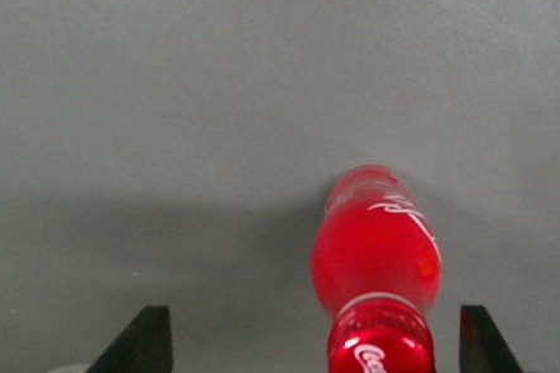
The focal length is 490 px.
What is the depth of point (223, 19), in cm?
29.0
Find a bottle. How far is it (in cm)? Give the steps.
Pixel: (376, 253)
Edge pixels: (317, 294), (435, 294)
Apparent span = 435 - 317 = 118 px
Actual span: about 4.0 cm
Depth = focal length * actual span / apparent span = 490 * 4.0 / 118 = 16.6 cm
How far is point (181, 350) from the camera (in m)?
0.311
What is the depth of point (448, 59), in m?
0.292
